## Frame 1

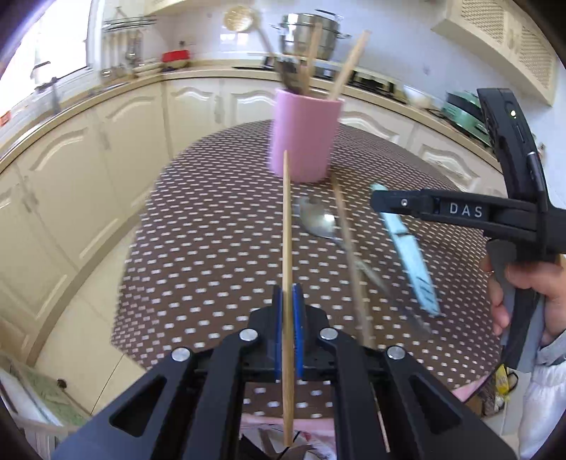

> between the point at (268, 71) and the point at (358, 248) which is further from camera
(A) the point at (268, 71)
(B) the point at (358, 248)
(A) the point at (268, 71)
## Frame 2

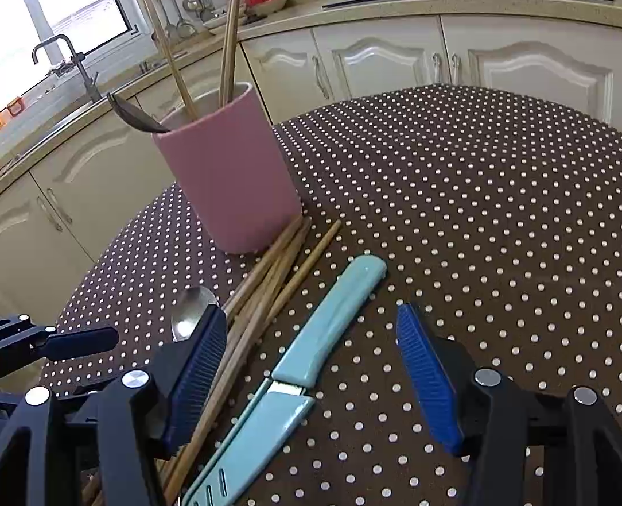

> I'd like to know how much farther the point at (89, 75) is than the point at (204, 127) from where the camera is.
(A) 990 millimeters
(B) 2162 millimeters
(A) 990 millimeters
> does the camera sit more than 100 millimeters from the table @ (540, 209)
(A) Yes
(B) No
(A) Yes
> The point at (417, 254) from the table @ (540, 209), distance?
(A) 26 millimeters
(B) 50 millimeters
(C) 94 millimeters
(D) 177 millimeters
(C) 94 millimeters
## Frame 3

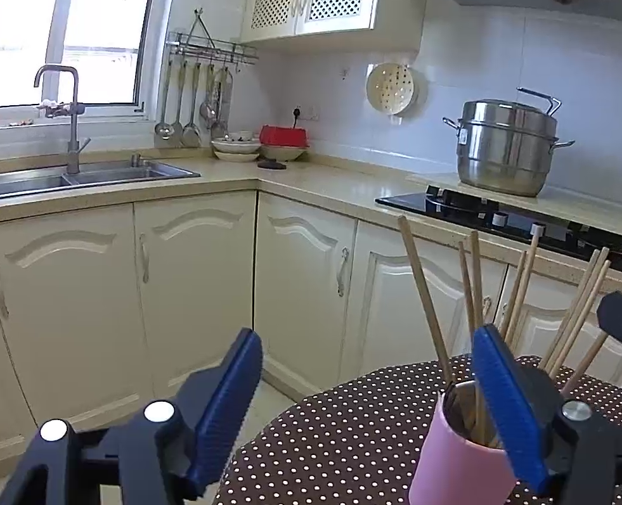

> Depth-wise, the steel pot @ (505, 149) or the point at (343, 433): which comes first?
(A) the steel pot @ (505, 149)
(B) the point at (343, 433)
(B) the point at (343, 433)
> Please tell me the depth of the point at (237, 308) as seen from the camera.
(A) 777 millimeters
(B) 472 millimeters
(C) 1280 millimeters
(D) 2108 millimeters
(C) 1280 millimeters
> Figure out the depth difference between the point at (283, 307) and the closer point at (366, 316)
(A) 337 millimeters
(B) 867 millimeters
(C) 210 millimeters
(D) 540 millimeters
(C) 210 millimeters
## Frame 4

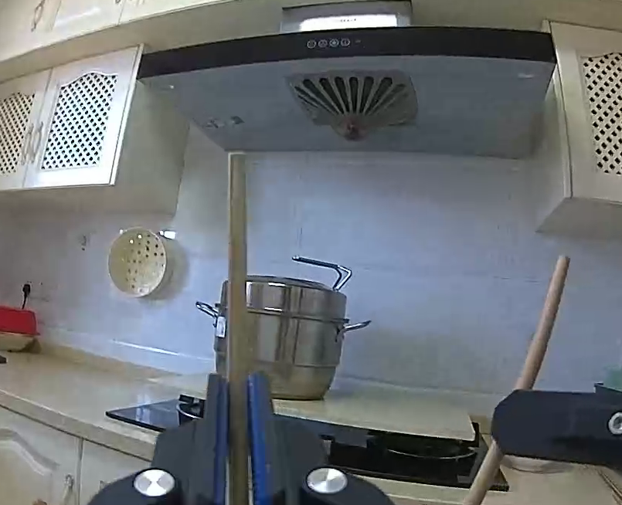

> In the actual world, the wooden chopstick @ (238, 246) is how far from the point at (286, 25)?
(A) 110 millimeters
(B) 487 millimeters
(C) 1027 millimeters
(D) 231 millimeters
(C) 1027 millimeters
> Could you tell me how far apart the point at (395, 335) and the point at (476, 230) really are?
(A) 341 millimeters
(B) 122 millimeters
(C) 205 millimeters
(A) 341 millimeters
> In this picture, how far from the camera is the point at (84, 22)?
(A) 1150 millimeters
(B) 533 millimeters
(A) 1150 millimeters
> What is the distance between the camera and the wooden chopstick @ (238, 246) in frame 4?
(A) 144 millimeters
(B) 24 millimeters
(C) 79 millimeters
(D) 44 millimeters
(A) 144 millimeters
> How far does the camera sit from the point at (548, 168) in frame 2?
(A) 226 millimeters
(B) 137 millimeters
(A) 226 millimeters
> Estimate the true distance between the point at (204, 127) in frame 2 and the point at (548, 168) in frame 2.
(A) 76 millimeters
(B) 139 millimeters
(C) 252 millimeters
(C) 252 millimeters
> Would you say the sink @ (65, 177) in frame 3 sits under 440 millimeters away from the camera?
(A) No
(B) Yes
(A) No
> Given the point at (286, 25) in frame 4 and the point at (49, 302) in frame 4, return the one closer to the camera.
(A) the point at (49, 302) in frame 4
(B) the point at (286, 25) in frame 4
(B) the point at (286, 25) in frame 4
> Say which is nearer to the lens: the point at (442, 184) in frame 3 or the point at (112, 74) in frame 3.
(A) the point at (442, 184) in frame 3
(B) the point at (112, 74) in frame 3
(A) the point at (442, 184) in frame 3
